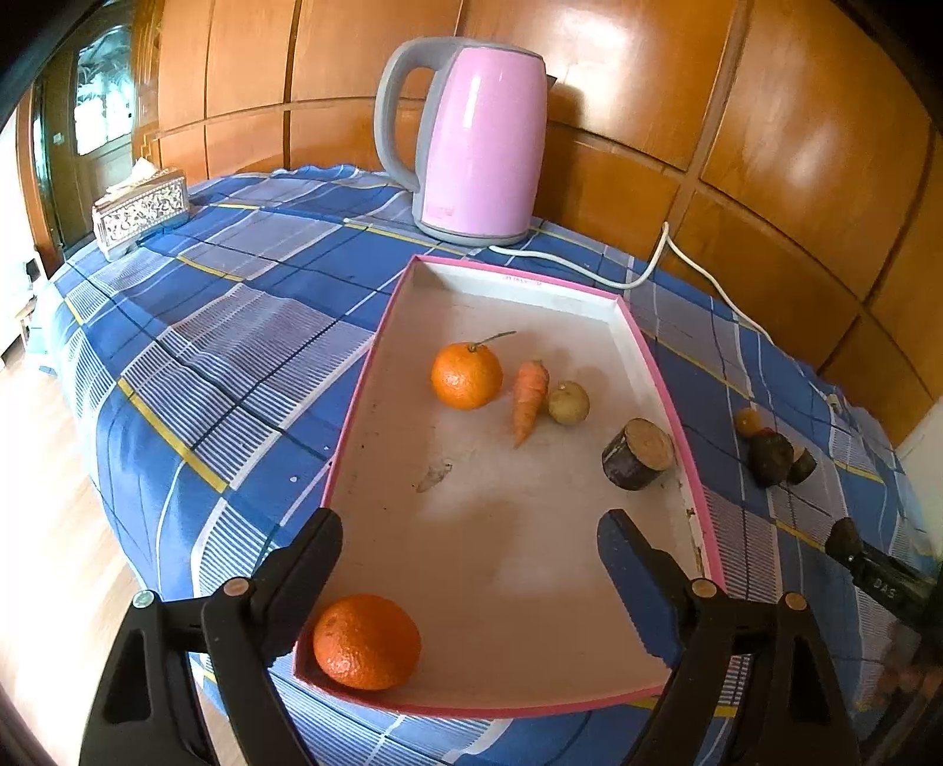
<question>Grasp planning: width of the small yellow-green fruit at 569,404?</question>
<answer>Approximately 2.6 cm.</answer>
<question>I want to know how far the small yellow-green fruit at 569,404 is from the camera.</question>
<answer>About 20.4 cm.</answer>
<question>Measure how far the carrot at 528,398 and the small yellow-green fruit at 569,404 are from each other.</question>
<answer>Best guess: 2.4 cm.</answer>
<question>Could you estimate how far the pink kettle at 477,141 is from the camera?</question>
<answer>Estimated at 28.7 cm.</answer>
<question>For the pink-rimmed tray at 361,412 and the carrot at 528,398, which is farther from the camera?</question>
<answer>The carrot, by depth.</answer>
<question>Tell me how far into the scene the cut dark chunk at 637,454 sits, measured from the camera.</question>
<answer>Around 17.7 cm.</answer>
